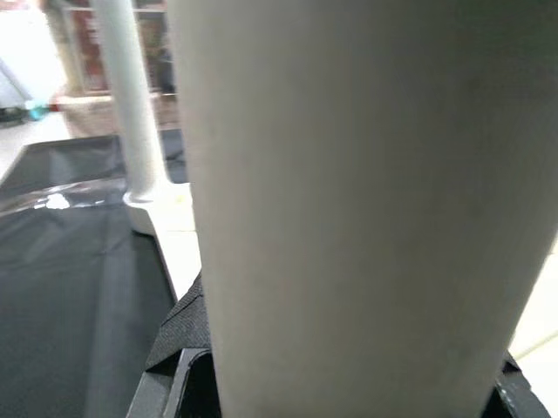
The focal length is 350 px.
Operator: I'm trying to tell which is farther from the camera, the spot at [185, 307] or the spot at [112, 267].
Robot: The spot at [112, 267] is the more distant one.
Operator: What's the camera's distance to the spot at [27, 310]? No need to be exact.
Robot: About 26 cm from the camera.
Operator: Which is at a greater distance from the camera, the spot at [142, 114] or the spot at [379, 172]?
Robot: The spot at [142, 114] sits farther back.
